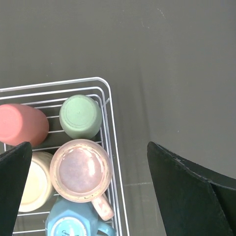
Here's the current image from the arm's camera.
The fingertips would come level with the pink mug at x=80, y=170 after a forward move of 3.3 centimetres.
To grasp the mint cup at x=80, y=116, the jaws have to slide left.
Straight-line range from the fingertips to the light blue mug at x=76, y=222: 15.5 centimetres.
